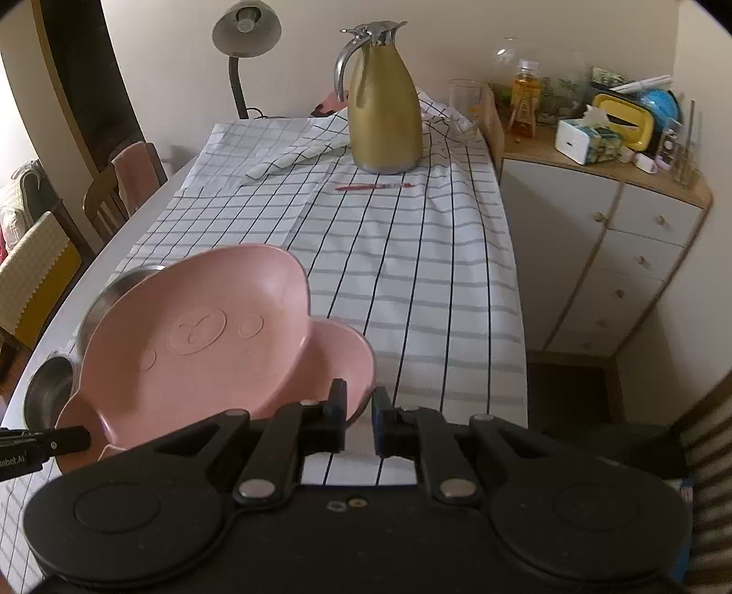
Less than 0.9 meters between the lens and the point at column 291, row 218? yep
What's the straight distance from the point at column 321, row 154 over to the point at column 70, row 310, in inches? roughly 25.0 inches
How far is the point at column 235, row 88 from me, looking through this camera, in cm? roughly 73.0 centimeters
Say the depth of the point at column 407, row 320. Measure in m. roughly 0.402 meters
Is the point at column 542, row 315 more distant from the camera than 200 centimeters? nope
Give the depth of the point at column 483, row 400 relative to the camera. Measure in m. roughly 0.327 meters
